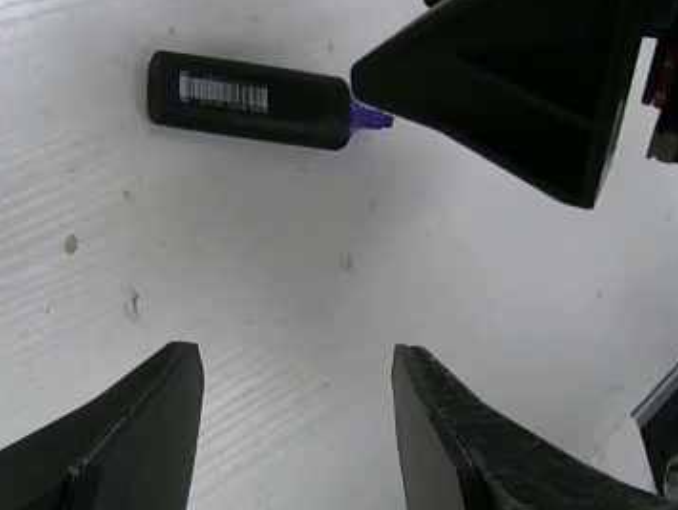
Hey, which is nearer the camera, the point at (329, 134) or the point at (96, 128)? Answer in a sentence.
Of the two, the point at (329, 134) and the point at (96, 128), the one nearest the camera is the point at (96, 128).
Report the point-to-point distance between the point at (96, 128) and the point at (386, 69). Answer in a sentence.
distance from the point at (96, 128) to the point at (386, 69) is roughly 9.2 cm
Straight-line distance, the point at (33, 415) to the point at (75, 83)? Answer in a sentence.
The Euclidean distance from the point at (33, 415) to the point at (75, 83) measures 10.1 cm.
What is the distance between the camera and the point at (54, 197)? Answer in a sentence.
From where the picture was taken, the point at (54, 197) is about 22.3 cm away.
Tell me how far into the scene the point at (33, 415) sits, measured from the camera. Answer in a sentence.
Relative to the camera, the point at (33, 415) sits at a depth of 21.5 cm.
